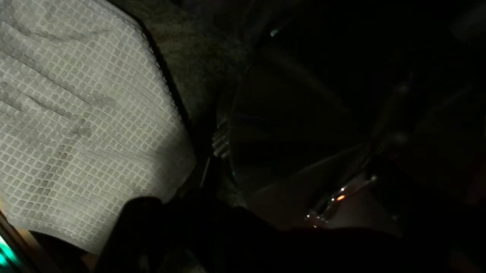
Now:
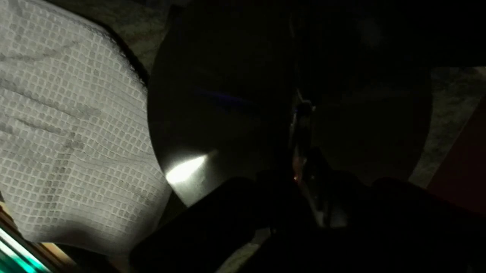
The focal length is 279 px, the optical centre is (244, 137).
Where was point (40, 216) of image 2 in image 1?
[30, 201]
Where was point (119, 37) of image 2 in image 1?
[150, 33]
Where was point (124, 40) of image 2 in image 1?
[154, 36]
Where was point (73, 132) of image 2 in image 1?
[83, 118]
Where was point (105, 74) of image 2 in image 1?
[129, 66]
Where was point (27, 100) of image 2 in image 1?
[43, 79]
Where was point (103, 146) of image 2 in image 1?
[112, 138]
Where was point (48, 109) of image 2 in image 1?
[63, 91]
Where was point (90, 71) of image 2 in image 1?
[114, 60]
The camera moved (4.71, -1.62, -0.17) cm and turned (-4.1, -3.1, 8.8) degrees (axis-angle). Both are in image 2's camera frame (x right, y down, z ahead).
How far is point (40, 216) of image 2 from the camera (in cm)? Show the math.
Match in image 1: (30, 201)
Lens distortion: small
Corrected for the turn = (30, 201) rotated by (4.1, 3.1, -8.8) degrees = (66, 207)
Parallax in x = 66 - 40 = 26 px
Pixels from centre = 66 - 244 = -178 px
Depth = (focal length * move right - pixels from centre * move ahead) / parallax = (279 * 4.71 - (-178) * (-0.17)) / 26 = (1314.09 - 30.26) / 26 = 1283.83 / 26 = 49.4 cm
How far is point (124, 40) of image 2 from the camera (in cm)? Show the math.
Match in image 1: (154, 36)
Lens distortion: small
Corrected for the turn = (154, 36) rotated by (4.1, 3.1, -8.8) degrees = (152, 29)
Parallax in x = 152 - 124 = 28 px
Pixels from centre = 152 - 244 = -92 px
Depth = (focal length * move right - pixels from centre * move ahead) / parallax = (279 * 4.71 - (-92) * (-0.17)) / 28 = (1314.09 - 15.64) / 28 = 1298.45 / 28 = 46.4 cm
